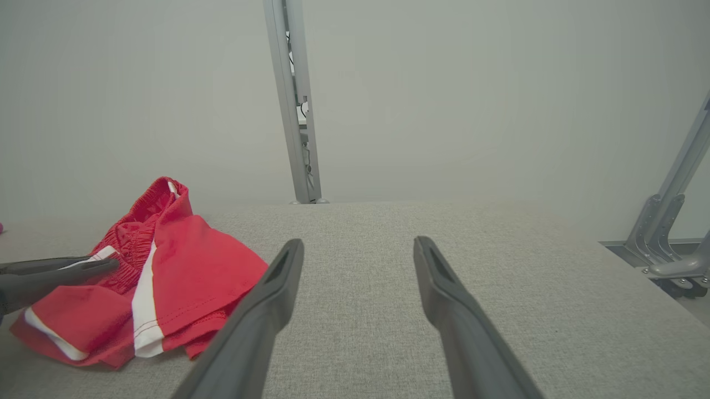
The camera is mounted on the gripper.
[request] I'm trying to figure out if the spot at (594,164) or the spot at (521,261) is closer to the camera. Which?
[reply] spot at (521,261)
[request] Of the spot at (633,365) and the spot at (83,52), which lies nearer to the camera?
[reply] spot at (633,365)
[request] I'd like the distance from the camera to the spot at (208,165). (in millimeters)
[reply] 697
